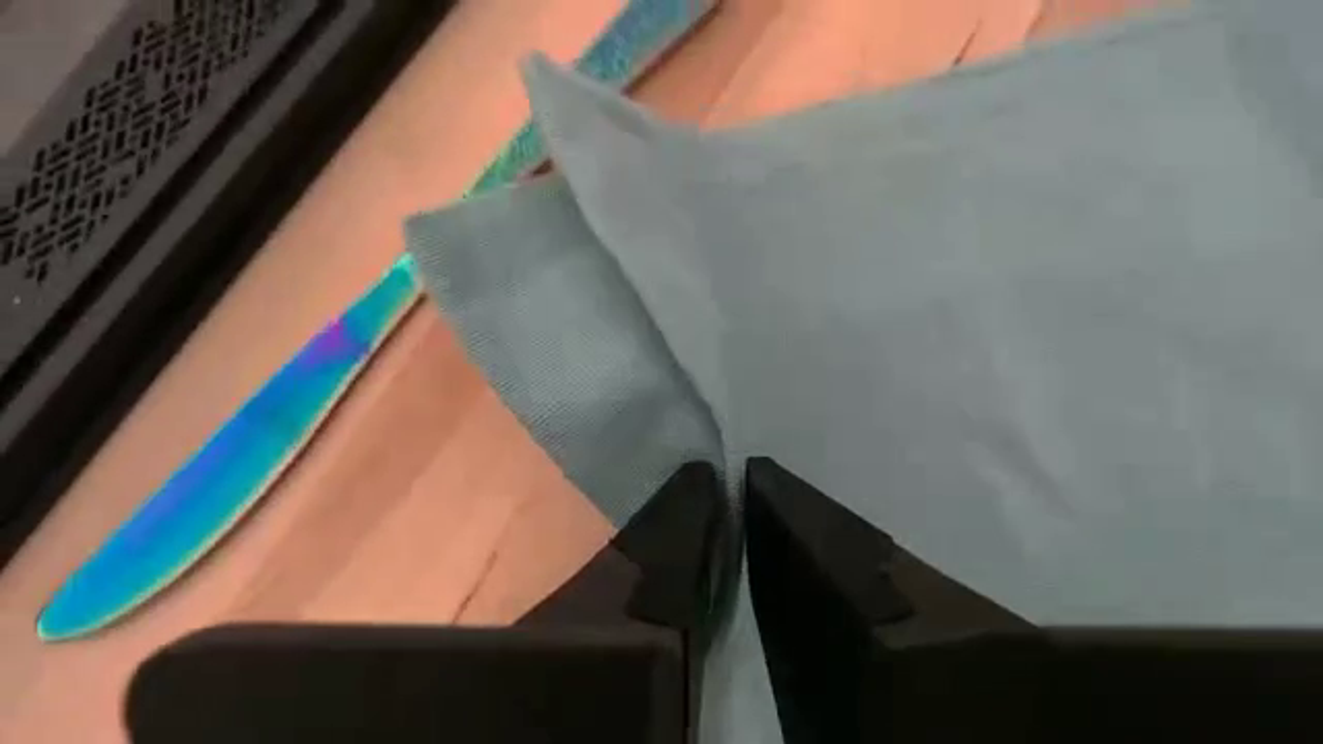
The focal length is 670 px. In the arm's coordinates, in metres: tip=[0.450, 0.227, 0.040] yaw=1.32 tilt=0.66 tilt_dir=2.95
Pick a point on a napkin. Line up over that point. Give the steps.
Napkin: pixel (666, 422)
Spot straight below the gripper: (723, 519)
Gap right in the picture ≈ -0.012 m
Gap up in the picture ≈ 0.020 m
Picture right, in the arm's axes = (cos(yaw), sin(yaw)) = (cos(1.32), sin(1.32)) = (0.248, 0.969)
Picture up, in the arm's axes = (-sin(yaw), cos(yaw)) = (-0.969, 0.248)
Move = gap right × picture right + gap up × picture up = -0.012 × (0.248, 0.969) + 0.020 × (-0.969, 0.248) = (-0.022, -0.007) m
Goal = tip + move = (0.450, 0.227) + (-0.022, -0.007) = (0.428, 0.220) m
Distance to move = √((-0.022)² + (-0.007)²) = 0.023 m
Lined up to begin with (within 0.02 m)? 0.023 ≥ 0.02, so no
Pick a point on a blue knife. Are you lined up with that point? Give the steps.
Blue knife: pixel (290, 414)
Spot straight below the gripper: (723, 519)
Gap right in the picture ≈ -0.100 m
Gap up in the picture ≈ 0.025 m
Picture right, in the arm's axes = (cos(yaw), sin(yaw)) = (cos(1.32), sin(1.32)) = (0.248, 0.969)
Picture up, in the arm's axes = (-sin(yaw), cos(yaw)) = (-0.969, 0.248)
Move = gap right × picture right + gap up × picture up = -0.100 × (0.248, 0.969) + 0.025 × (-0.969, 0.248) = (-0.049, -0.091) m
Goal = tip + move = (0.450, 0.227) + (-0.049, -0.091) = (0.401, 0.136) m
Distance to move = √((-0.049)² + (-0.091)²) = 0.103 m
Lined up (within 0.02 m)? 0.103 ≥ 0.02, so no
